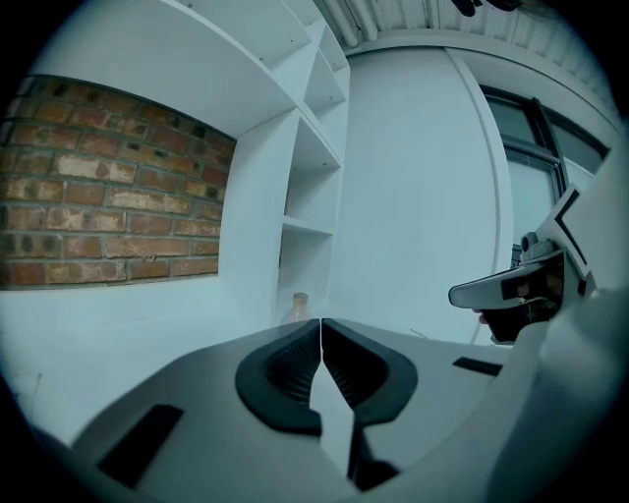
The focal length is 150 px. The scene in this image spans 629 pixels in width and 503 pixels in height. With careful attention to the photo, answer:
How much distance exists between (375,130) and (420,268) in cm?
80.8

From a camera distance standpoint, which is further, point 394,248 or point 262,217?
point 394,248

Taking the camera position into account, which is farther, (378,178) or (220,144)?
(378,178)

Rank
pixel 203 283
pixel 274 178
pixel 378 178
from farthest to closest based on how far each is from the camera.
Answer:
pixel 378 178, pixel 203 283, pixel 274 178

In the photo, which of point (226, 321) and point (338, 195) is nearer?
point (226, 321)

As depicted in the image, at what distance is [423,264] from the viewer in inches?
23.57

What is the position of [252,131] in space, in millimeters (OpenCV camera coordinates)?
(-174, -323, 319)

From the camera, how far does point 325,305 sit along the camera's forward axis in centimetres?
48.9

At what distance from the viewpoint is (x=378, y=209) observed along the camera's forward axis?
70.1cm

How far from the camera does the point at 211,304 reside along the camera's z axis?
1.142 ft

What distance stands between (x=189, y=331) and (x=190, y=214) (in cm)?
32.1

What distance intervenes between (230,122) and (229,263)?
38.1 centimetres

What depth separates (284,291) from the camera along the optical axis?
21.36 inches

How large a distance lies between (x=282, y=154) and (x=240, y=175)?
143mm

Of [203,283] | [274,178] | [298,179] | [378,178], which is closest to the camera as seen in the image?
[274,178]

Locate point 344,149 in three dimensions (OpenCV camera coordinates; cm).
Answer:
(10.6, -37.7, 48.9)

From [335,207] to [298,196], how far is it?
0.556 ft

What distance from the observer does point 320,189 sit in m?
0.52

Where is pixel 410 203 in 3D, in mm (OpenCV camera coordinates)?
(453, -224, 629)

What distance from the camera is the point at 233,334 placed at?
10.31 inches

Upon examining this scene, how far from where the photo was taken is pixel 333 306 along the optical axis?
0.50 metres

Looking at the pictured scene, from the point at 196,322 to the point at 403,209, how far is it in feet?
2.84

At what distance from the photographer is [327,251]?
510mm
